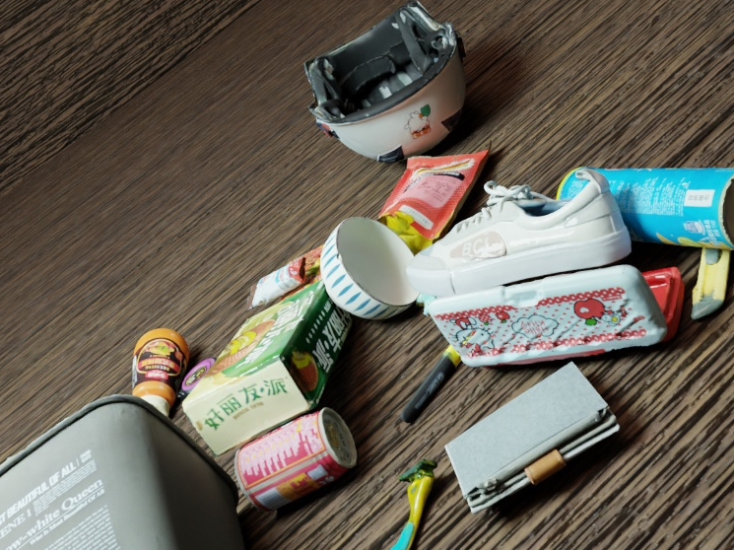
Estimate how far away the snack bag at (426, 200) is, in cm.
110.8
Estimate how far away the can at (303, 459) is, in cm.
82.8
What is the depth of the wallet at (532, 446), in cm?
71.5
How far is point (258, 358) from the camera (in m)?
0.896
